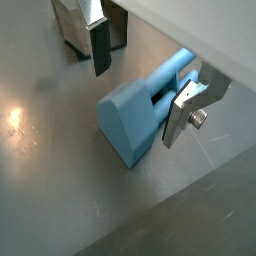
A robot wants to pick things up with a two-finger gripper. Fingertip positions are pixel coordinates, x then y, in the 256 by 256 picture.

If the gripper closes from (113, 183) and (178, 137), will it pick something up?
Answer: No

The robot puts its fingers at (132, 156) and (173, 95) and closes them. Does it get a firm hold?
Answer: No

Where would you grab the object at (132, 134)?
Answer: [[100, 150], [156, 95]]

